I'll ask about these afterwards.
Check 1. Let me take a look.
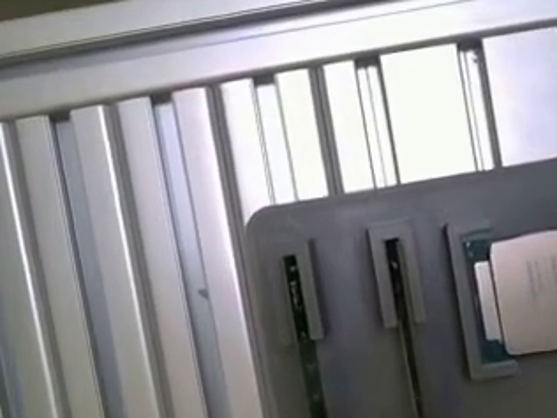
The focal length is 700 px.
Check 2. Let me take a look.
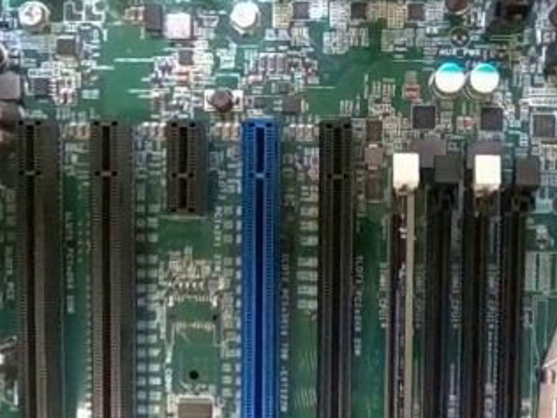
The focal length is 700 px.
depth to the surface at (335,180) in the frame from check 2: 189 mm.
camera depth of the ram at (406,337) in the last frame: 183 mm.
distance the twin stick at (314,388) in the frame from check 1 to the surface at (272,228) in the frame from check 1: 62 mm.
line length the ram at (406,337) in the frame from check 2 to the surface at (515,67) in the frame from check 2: 81 mm.
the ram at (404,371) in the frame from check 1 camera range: 253 mm.
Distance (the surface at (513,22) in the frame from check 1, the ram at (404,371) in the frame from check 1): 140 mm.
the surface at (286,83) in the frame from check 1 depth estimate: 277 mm.
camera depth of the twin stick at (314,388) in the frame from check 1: 251 mm.
